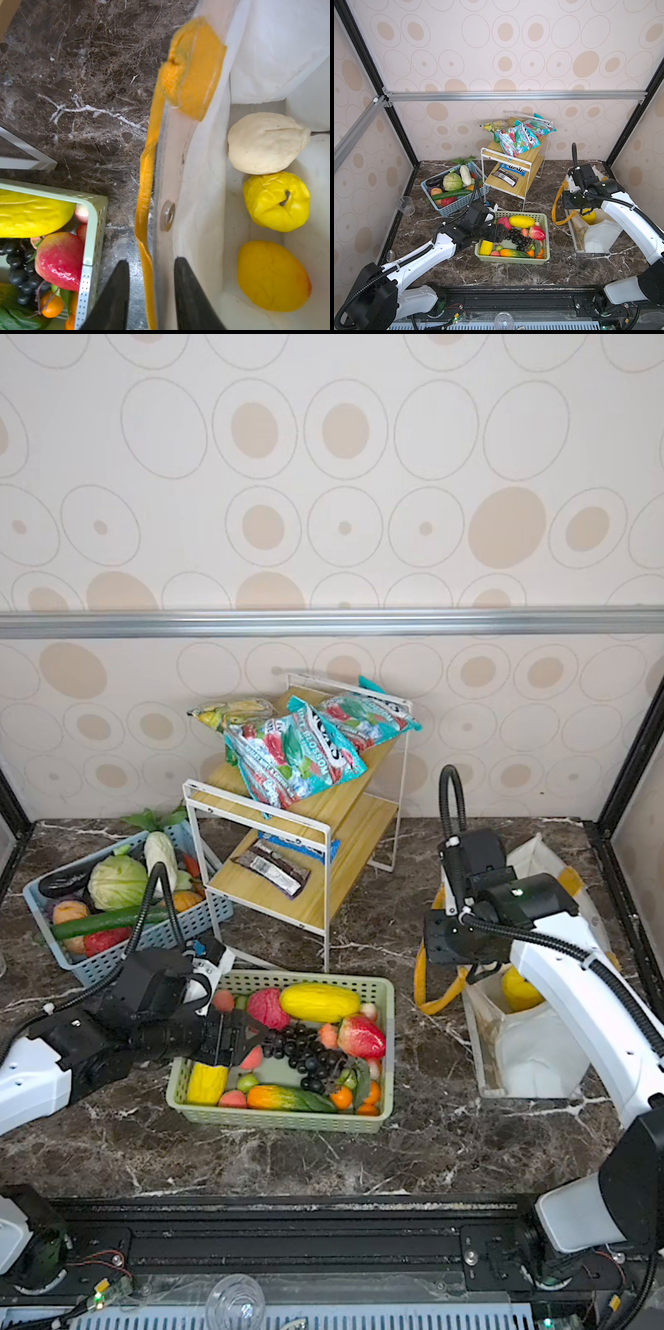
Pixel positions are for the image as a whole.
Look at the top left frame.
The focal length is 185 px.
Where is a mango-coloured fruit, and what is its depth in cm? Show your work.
Pixel: (271, 276)
Opposite edges: (249, 298), (293, 254)
Size in pixels = √((293 − 249)² + (298 − 254)²) = 62 px
Actual size ≈ 7.0 cm
Distance from the camera = focal length × actual size ÷ size in pixels = 185 × 7.0 ÷ 62 = 20.9 cm
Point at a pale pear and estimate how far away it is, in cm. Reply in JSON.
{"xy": [265, 142], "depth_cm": 20.3}
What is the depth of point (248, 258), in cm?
22.3
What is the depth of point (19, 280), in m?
0.24
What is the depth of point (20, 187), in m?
0.21
